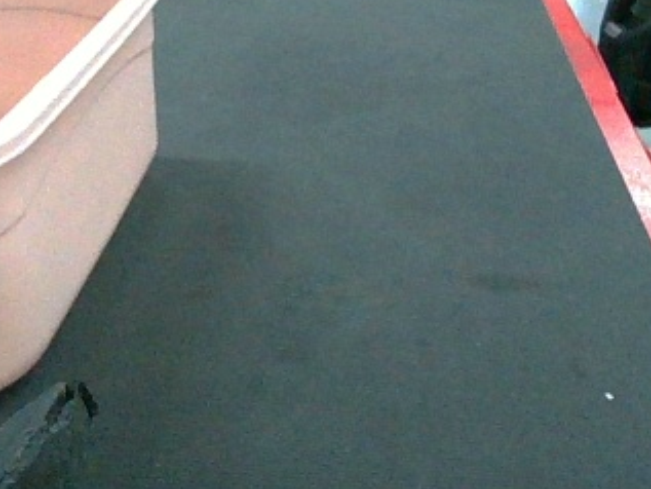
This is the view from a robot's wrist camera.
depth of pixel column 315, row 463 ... 37.8 centimeters
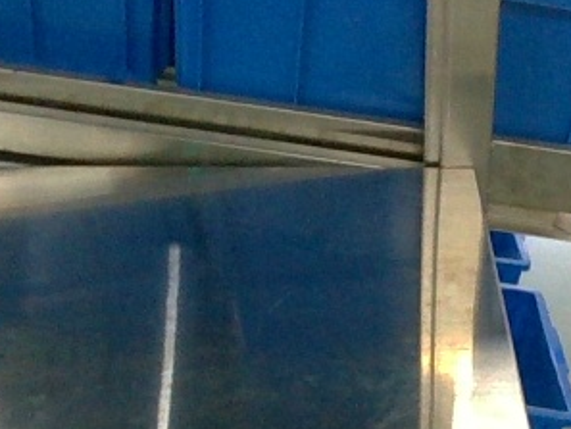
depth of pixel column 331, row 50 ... 81.3 centimeters
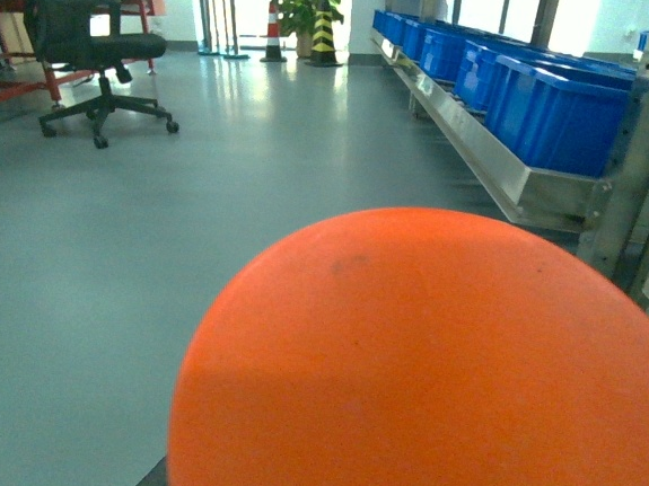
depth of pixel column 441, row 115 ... 141.6 centimeters
